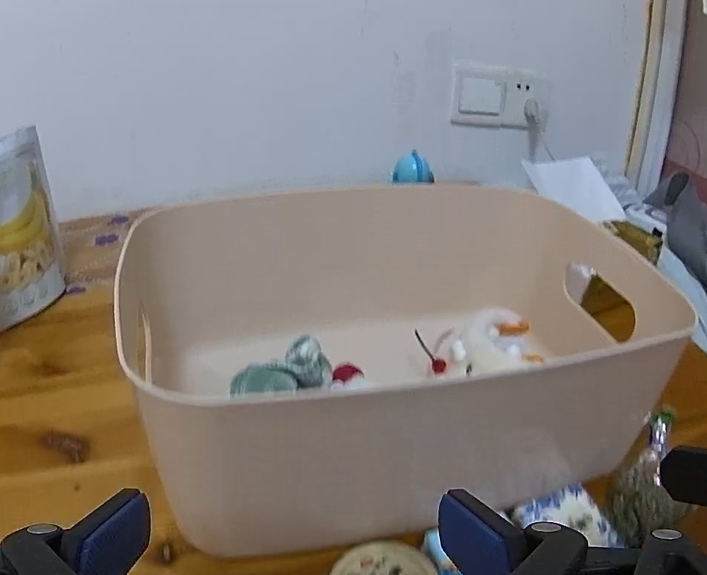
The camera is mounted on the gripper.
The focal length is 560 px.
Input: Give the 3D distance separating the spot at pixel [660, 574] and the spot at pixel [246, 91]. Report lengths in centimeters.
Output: 66.1
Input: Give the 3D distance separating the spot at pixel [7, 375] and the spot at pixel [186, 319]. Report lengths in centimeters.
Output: 15.4
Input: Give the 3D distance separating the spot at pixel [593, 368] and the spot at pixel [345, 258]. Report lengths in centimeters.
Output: 21.0
